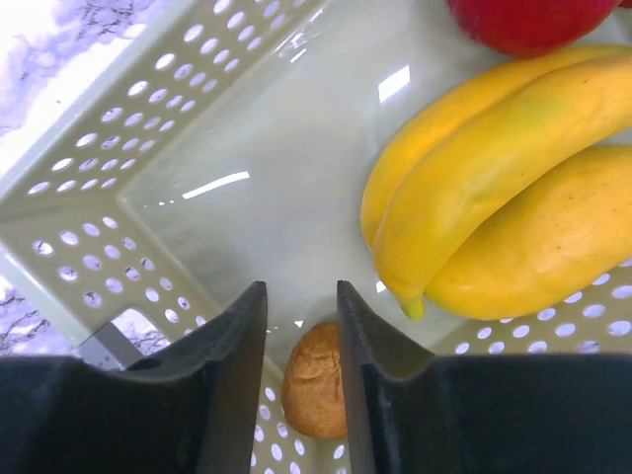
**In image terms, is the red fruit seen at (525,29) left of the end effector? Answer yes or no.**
No.

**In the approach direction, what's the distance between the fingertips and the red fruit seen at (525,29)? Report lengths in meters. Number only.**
0.080

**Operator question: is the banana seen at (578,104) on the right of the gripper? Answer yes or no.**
Yes.

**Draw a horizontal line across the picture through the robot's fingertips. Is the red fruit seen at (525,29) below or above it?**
Above.

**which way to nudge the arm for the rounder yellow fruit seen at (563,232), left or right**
right

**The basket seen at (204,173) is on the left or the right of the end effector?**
left

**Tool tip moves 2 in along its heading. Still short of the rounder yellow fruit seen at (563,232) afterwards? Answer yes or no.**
No.

